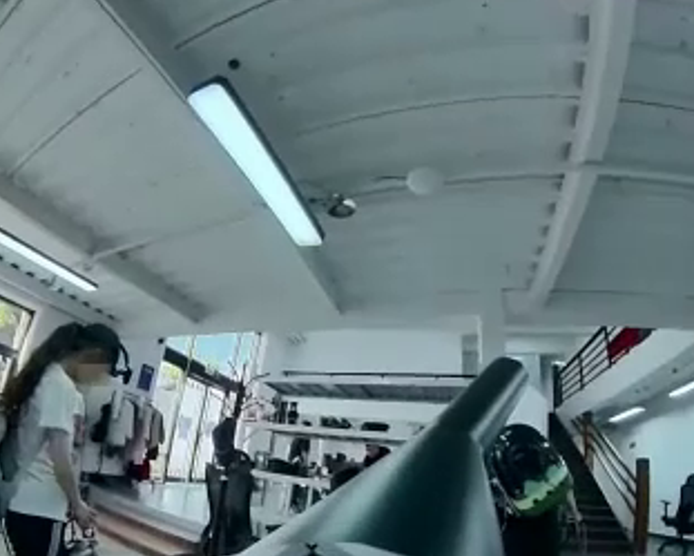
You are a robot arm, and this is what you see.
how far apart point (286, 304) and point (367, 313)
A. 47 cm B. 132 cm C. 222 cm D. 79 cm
D. 79 cm
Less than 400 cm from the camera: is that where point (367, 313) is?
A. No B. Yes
B. Yes
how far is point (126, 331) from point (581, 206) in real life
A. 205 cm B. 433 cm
B. 433 cm
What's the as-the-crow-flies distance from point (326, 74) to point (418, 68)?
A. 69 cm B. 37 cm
B. 37 cm
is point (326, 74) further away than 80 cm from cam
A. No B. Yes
B. Yes
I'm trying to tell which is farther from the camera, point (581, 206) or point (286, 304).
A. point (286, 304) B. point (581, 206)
A. point (286, 304)
